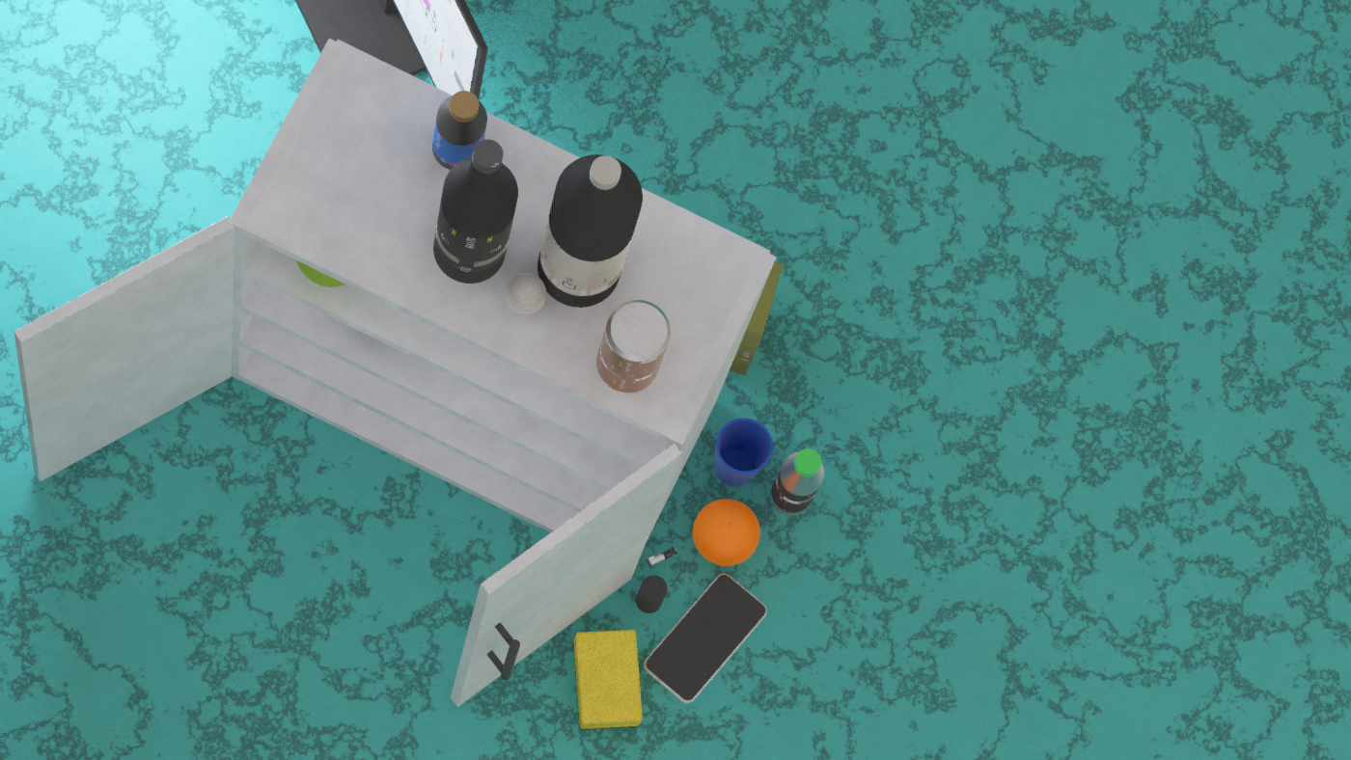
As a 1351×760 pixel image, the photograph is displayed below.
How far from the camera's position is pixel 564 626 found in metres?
4.89

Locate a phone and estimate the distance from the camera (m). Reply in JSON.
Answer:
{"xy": [704, 637], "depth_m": 4.919}

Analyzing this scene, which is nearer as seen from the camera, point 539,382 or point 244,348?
point 539,382

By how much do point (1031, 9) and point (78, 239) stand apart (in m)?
1.19

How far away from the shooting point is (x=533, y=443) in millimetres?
4673

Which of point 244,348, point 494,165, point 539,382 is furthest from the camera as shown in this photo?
point 244,348

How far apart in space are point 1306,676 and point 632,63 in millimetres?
1088

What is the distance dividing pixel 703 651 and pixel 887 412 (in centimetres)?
37.1

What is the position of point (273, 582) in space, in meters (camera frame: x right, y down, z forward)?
(-0.464, 0.233, 4.891)

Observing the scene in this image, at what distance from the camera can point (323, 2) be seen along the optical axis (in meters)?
5.09

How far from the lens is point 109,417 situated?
4.81 m

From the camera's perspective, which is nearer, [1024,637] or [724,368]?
[724,368]

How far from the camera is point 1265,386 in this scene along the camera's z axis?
508.9 cm

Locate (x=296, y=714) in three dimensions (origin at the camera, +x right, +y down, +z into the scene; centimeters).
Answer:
(-43.4, 38.3, 485.0)

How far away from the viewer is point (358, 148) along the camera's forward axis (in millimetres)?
4463

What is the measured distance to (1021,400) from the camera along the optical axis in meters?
5.05

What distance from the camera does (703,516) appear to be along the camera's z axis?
4.91 metres

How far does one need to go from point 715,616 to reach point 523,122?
64.6cm

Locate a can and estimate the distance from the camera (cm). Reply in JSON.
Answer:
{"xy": [633, 346], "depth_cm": 430.6}
